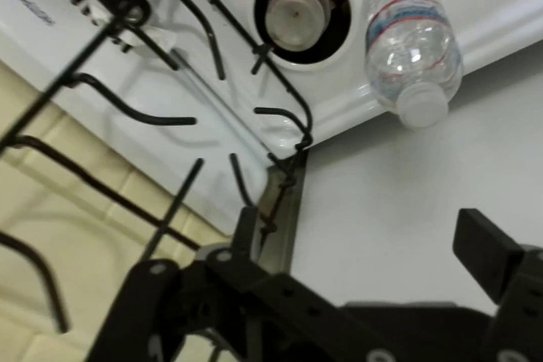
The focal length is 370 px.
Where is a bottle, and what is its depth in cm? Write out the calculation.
Position in the image: (414, 58)
Endpoints: (365, 63), (461, 63)
Apparent size = 461 - 365 = 96 px
Actual size: about 6.2 cm
Distance = focal length * actual size / apparent size = 370 * 6.2 / 96 = 23.9 cm
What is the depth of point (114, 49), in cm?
35.9
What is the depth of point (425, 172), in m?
0.419
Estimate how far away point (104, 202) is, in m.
0.357
